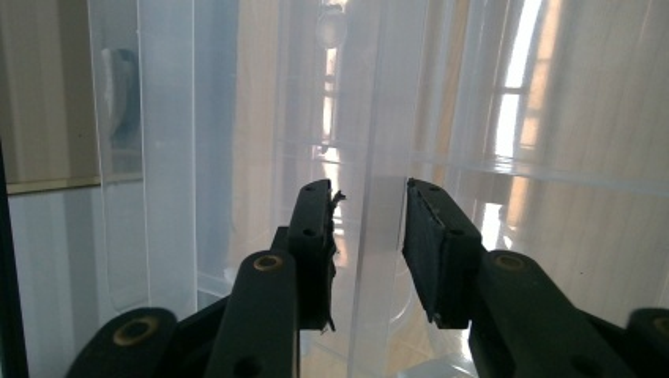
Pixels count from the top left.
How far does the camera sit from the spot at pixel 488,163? 25.2 cm.
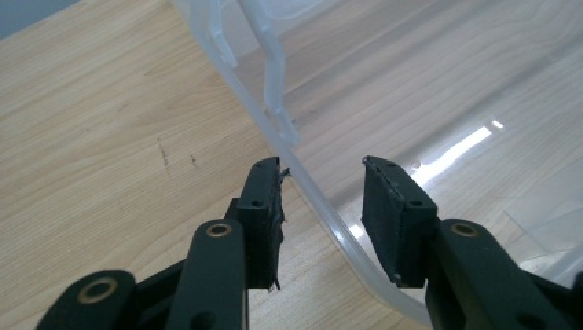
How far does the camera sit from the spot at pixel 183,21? 31.0 cm.
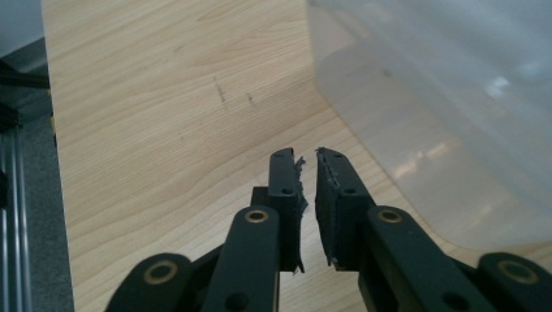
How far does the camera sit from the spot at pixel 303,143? 20.7 cm.
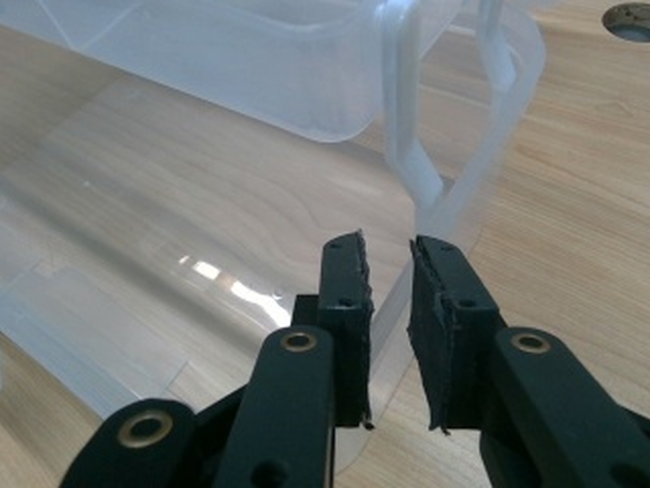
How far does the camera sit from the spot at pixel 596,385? 5.8 cm.
